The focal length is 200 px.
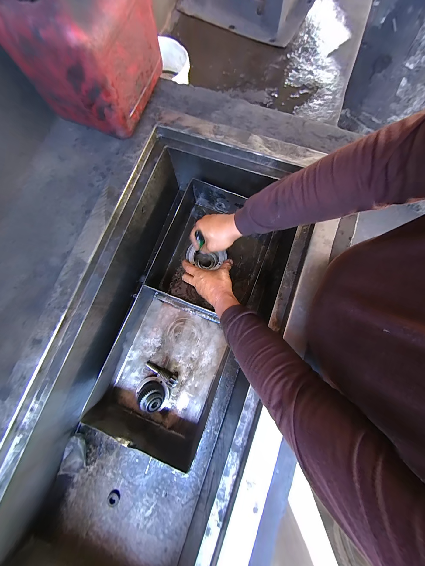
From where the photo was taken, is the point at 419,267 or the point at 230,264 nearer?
the point at 419,267

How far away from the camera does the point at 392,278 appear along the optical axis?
0.23m

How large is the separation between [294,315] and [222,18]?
97.4 cm

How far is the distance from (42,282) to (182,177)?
0.46 m

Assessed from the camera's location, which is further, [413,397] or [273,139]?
[273,139]

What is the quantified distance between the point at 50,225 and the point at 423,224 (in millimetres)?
645

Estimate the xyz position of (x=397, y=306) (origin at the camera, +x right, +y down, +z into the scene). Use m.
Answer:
(0.190, 0.025, 0.207)

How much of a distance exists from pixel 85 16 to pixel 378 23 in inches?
47.65

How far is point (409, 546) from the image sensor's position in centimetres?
13.4

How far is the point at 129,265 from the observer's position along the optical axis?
558mm

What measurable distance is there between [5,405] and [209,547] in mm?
461

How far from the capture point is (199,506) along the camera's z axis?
0.51 meters

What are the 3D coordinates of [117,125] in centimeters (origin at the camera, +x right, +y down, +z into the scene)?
(-20.3, -33.7, 42.9)

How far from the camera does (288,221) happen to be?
0.37m

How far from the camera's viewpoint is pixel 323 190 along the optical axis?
0.31 metres

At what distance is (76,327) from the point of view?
44.4 centimetres

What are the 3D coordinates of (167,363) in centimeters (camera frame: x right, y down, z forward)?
(-13.2, 23.3, 58.3)

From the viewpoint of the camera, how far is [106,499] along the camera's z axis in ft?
1.71

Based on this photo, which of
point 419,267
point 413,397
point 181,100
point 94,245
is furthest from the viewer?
point 181,100

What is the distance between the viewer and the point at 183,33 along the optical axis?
0.66m

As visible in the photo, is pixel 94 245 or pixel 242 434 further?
pixel 94 245

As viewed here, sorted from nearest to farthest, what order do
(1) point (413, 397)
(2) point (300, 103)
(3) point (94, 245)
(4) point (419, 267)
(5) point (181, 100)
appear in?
(1) point (413, 397), (4) point (419, 267), (3) point (94, 245), (5) point (181, 100), (2) point (300, 103)

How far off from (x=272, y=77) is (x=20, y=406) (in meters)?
1.10
